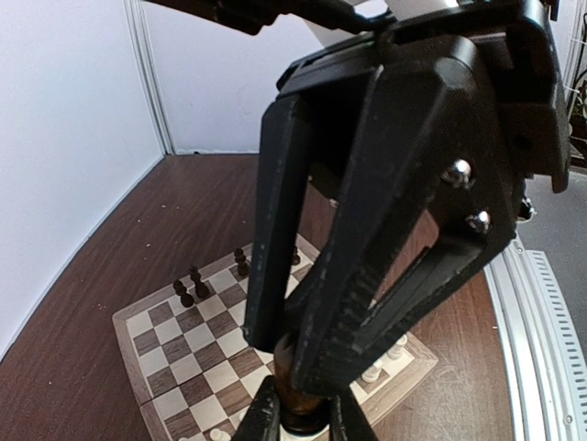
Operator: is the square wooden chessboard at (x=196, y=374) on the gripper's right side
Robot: no
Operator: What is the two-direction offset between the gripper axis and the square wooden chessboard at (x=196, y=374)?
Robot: left 11.3 cm, then down 17.1 cm
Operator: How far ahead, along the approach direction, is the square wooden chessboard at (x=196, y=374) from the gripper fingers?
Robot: 13.6 cm
